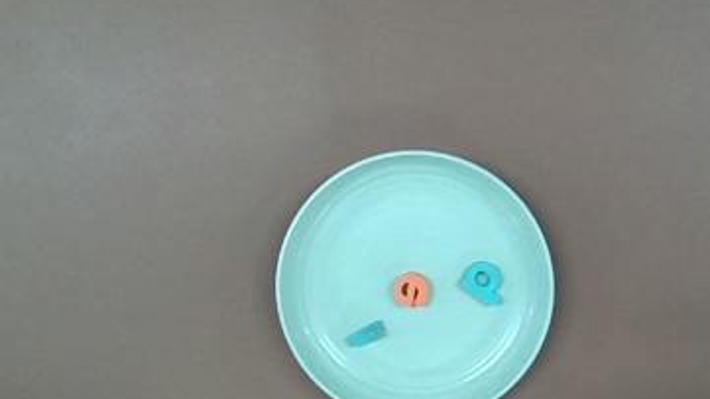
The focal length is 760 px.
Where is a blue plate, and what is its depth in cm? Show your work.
Pixel: (398, 215)
Opposite edges: (276, 287), (553, 287)
Size in pixels = 553 - 276 = 277 px
Real size ≈ 19.9 cm
Depth = focal length * real size / size in pixels = 760 * 19.9 / 277 = 54.6 cm
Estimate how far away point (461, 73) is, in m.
0.552
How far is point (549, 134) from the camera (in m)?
0.555
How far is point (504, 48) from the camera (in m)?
0.549
